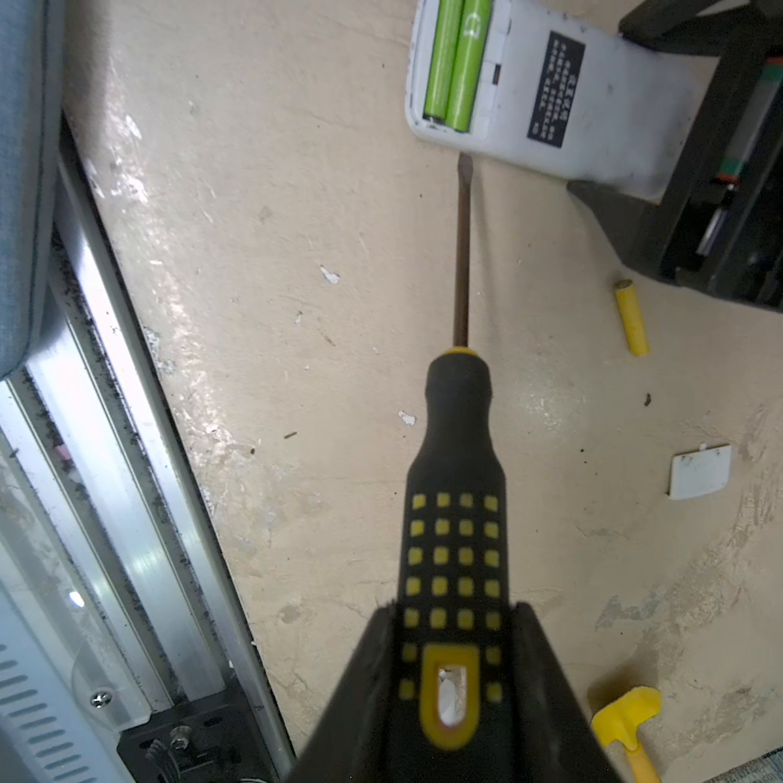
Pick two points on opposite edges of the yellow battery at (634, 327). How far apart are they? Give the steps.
Physical size ≈ 4.4 cm
Opposite edges: (621, 279), (642, 355)
Size in the image = sqrt((642 - 621)^2 + (355 - 279)^2) = 79 px
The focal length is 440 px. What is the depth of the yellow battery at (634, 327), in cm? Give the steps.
Depth = focal length * physical size / size in the image = 440 * 4.4 / 79 = 24.5 cm
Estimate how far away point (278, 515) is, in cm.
24.0
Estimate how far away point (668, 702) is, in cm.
42.4
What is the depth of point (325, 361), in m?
0.217
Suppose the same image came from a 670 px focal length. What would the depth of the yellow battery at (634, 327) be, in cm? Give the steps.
Depth = focal length * physical size / size in the image = 670 * 4.4 / 79 = 37.3 cm
